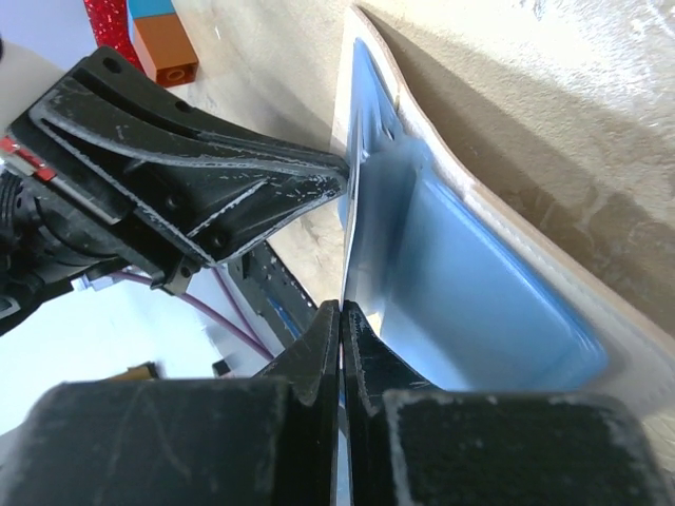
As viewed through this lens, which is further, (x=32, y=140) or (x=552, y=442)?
(x=32, y=140)

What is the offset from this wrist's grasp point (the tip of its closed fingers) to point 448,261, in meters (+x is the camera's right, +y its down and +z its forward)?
(0.040, -0.017, 0.007)

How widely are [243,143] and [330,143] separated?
0.148 feet

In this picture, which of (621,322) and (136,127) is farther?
(136,127)

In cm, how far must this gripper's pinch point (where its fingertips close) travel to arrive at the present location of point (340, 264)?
10.5

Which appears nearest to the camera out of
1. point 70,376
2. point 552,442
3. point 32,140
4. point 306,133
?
point 552,442

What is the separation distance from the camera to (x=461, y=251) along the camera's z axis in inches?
5.87

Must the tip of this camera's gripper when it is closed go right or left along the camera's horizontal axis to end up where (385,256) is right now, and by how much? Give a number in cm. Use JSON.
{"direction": "right", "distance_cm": 1.9}

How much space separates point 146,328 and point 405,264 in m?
2.75

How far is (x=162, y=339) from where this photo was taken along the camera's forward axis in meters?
2.55

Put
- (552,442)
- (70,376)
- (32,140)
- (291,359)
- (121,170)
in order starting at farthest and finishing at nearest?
(70,376) > (121,170) > (32,140) > (291,359) > (552,442)

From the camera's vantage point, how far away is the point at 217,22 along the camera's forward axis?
0.824 ft

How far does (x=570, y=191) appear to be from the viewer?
0.383 feet

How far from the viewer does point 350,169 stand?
0.18m

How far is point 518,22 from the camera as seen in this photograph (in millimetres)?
109

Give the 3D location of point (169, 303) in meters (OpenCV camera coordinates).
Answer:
(-1.152, 0.285, 2.697)

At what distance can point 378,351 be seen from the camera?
95 millimetres

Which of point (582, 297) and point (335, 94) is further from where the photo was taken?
point (335, 94)

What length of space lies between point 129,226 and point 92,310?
2.85 m

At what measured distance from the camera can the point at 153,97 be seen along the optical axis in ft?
0.59

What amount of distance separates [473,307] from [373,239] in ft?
0.16

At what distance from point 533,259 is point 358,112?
0.293 ft

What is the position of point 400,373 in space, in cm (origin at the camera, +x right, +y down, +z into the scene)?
(1.1, 2.3, 8.3)

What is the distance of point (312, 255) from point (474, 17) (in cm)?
18.5

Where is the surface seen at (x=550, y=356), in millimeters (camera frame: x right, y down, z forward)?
(67, 32, 134)

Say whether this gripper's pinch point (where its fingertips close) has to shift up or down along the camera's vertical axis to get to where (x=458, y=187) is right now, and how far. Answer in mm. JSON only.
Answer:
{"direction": "up", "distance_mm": 42}

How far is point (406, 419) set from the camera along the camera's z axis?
0.03 metres
